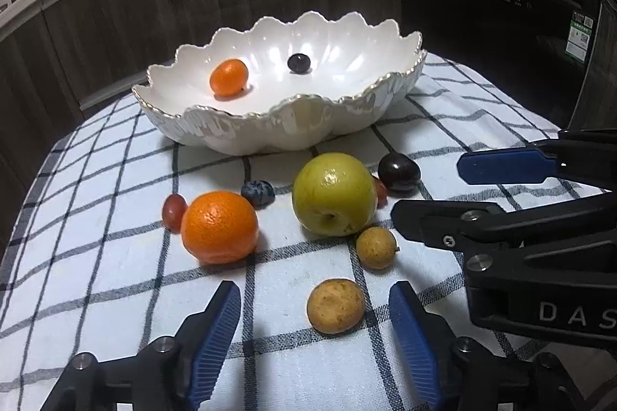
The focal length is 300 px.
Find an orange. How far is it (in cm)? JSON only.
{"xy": [218, 228], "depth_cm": 14.7}
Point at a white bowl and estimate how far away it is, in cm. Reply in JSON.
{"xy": [365, 67], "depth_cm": 30.9}
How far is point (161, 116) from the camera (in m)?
0.186
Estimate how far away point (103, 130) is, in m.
0.315
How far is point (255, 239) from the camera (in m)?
0.163
